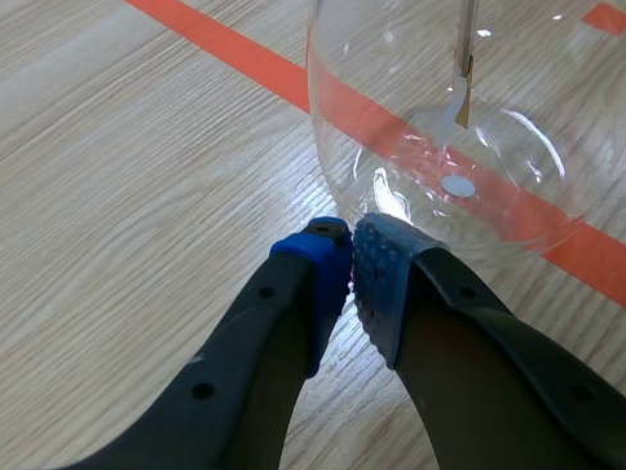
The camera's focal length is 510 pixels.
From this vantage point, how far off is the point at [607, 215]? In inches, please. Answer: 6.5 inches
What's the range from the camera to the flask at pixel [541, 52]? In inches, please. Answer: 8.6 inches
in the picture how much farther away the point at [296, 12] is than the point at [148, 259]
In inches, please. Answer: 2.9 inches
